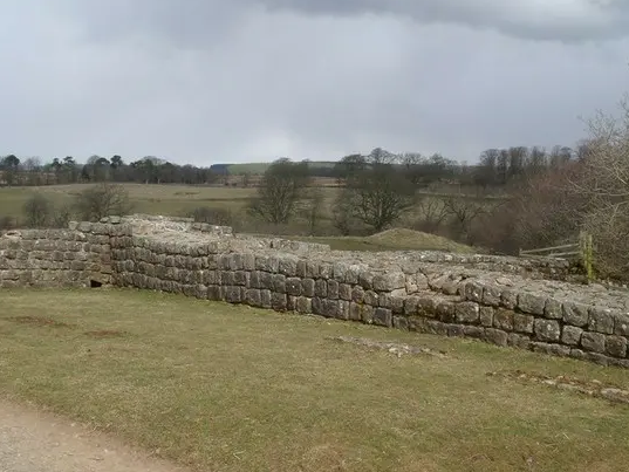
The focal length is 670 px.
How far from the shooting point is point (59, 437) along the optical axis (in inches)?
250

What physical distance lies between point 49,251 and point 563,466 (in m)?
15.1

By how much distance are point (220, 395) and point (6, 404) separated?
7.61 ft

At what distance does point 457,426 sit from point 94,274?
13565mm

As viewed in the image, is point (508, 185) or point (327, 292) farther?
point (508, 185)

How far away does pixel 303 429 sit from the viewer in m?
6.29

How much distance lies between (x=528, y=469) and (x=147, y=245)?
12.5 m

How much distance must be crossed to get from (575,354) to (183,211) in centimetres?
4451

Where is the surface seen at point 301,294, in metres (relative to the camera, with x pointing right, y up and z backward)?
(-0.24, -1.11, -12.81)

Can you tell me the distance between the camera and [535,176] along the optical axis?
2123 inches

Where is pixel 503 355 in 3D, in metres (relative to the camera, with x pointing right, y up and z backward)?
(2.69, -1.70, -9.59)

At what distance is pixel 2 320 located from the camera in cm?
1156

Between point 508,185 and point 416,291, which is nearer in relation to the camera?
point 416,291

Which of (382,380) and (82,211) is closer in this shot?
(382,380)

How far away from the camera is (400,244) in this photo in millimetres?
43421

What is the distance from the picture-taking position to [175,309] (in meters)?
13.4

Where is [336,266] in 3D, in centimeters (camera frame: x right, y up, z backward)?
(41, -56, -1230)

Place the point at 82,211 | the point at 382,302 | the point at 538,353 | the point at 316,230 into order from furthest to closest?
the point at 316,230, the point at 82,211, the point at 382,302, the point at 538,353

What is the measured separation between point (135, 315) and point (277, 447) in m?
7.19

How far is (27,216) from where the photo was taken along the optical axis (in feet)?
160

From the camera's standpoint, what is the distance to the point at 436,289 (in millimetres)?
11536

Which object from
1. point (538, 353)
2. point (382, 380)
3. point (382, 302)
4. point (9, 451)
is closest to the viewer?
point (9, 451)

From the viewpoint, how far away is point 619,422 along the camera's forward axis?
657 centimetres
